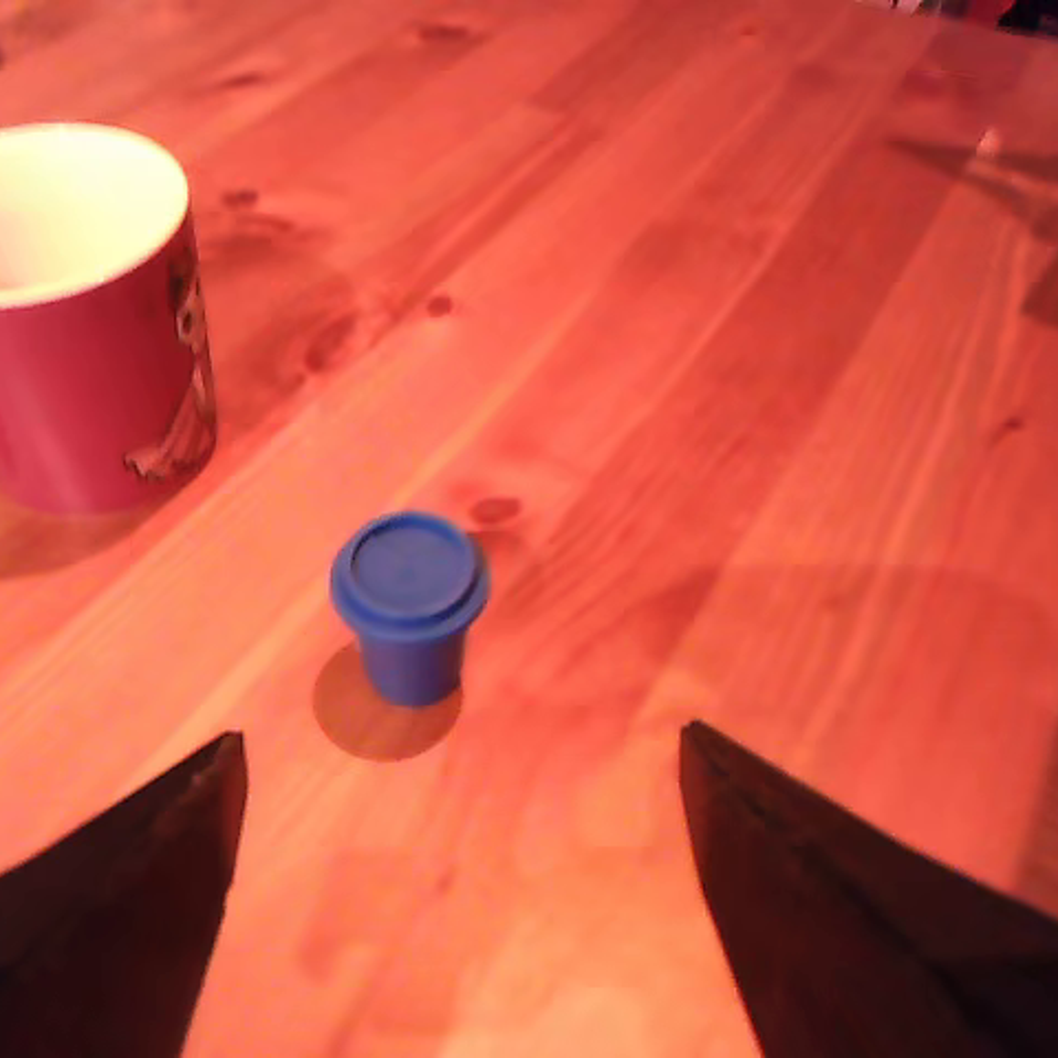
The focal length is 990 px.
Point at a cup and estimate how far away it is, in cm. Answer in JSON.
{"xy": [27, 252], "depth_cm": 29.0}
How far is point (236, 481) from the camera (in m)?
0.30
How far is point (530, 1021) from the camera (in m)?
0.20
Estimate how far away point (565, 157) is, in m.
0.42
